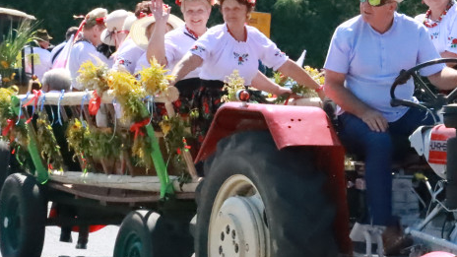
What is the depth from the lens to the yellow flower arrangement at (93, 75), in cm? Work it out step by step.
Opposite edges: (90, 60), (90, 90)
Physical size parallel to the image plane ≈ 19.8 cm
Size in the image = 90 − 60 = 30 px
Focal length ≈ 1340 px
Distance from the camera = focal length × physical size ÷ size in the image = 1340 × 19.8 ÷ 30 = 884.4 cm
